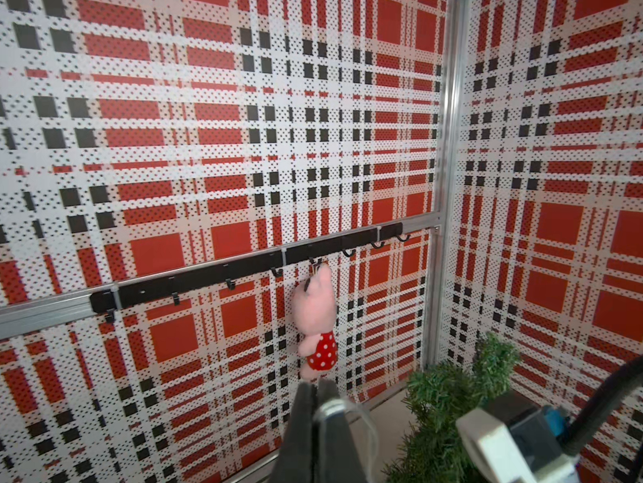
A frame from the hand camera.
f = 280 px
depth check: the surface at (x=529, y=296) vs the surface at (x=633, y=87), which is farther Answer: the surface at (x=529, y=296)
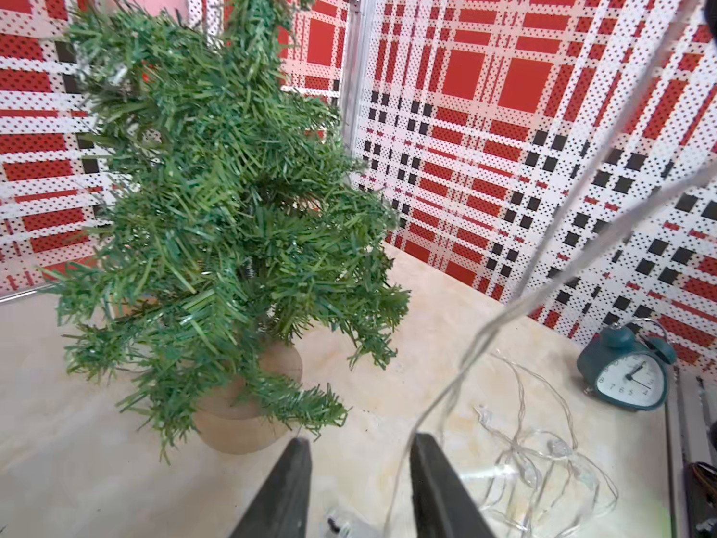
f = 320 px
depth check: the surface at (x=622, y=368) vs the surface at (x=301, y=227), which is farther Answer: the surface at (x=622, y=368)
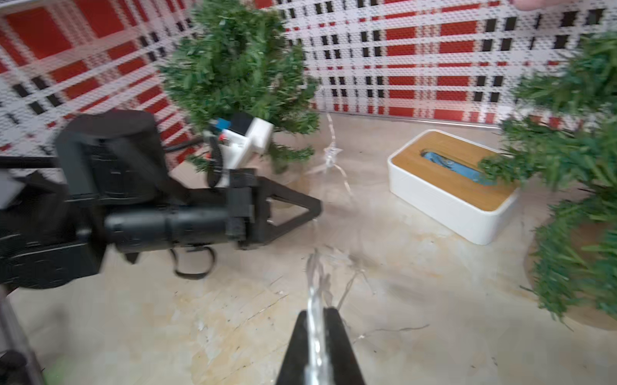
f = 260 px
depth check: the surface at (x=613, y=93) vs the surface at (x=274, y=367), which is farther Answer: the surface at (x=274, y=367)
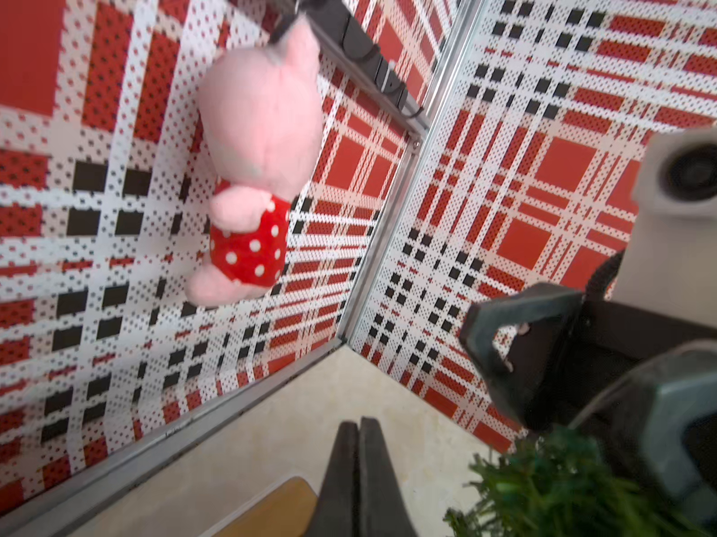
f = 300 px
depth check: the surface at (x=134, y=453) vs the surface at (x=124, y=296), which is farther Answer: the surface at (x=134, y=453)
